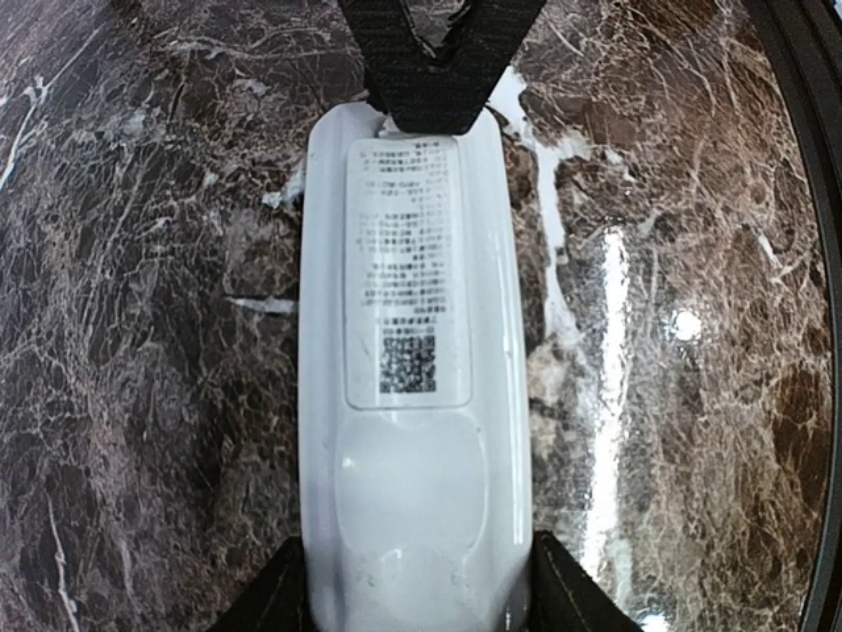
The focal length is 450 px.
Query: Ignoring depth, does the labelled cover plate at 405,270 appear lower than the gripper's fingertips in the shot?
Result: No.
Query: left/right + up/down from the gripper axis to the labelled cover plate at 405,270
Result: Move the gripper 3 mm to the left and 60 mm up.
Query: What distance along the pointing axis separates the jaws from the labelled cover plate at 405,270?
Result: I'd say 20 mm.
